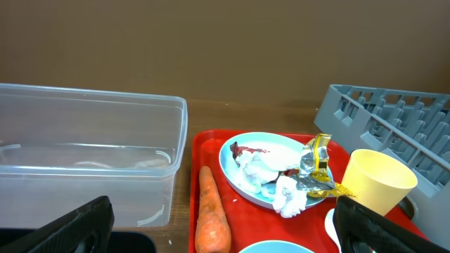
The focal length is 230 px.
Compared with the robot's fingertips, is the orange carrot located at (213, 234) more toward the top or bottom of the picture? bottom
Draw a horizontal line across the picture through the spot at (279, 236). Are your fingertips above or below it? above
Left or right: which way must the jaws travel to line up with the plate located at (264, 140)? right
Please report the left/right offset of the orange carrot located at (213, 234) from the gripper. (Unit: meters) 0.011 m left
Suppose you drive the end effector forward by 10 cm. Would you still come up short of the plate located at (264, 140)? yes
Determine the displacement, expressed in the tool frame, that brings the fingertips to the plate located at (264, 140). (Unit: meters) 0.077 m right, 0.147 m down, 0.319 m forward
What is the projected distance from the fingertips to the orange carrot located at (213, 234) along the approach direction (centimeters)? ~8.6 cm
